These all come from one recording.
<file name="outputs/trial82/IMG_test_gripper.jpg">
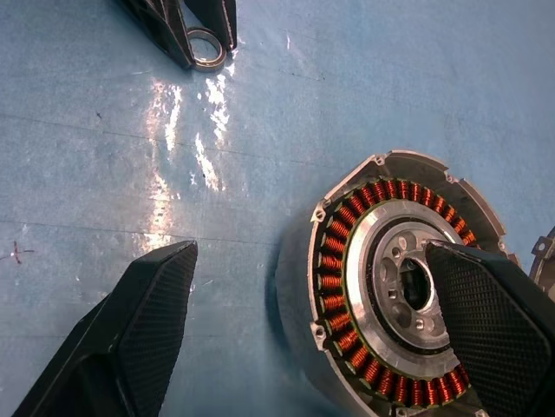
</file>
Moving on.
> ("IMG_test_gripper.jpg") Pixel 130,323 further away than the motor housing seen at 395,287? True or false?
False.
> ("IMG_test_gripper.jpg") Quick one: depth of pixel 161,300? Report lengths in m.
0.074
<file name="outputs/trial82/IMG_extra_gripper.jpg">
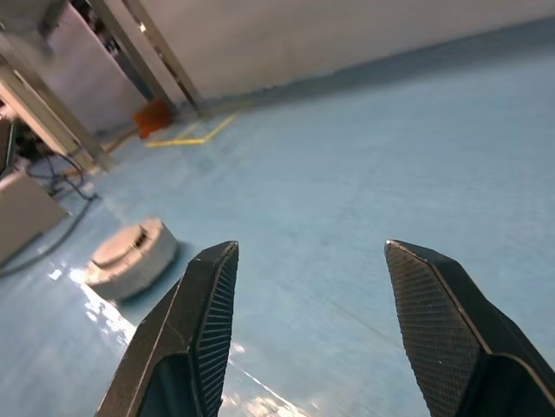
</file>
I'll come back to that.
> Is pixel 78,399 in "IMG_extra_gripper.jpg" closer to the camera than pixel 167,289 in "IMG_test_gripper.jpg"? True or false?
False.
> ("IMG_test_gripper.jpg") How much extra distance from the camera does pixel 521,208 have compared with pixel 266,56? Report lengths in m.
0.064
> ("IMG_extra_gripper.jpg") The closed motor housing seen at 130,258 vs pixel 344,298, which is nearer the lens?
pixel 344,298
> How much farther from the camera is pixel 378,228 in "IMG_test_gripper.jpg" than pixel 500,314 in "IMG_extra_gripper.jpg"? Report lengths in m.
0.056
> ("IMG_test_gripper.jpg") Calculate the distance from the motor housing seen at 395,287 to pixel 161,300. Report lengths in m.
0.080
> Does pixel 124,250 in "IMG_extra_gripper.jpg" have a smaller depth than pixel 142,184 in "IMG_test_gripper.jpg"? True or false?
False.
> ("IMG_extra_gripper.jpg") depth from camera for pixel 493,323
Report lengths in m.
0.064
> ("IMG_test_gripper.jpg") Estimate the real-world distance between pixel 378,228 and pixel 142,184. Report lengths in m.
0.091
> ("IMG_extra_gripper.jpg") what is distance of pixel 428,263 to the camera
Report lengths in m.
0.080
